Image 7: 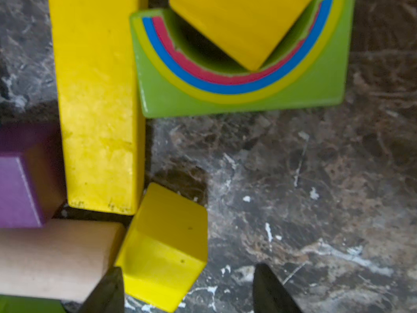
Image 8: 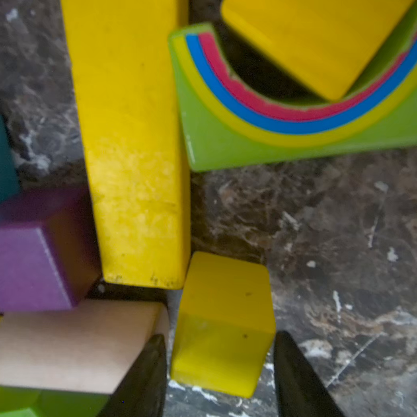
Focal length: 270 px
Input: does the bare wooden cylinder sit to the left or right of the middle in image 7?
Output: left
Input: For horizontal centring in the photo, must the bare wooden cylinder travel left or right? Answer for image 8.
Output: right
